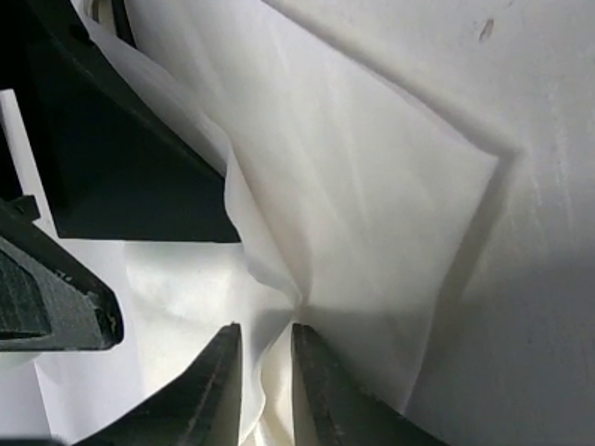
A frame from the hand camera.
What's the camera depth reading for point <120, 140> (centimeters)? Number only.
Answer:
16.9
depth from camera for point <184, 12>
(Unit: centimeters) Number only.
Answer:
17.2
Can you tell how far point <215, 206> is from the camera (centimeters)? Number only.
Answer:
15.8
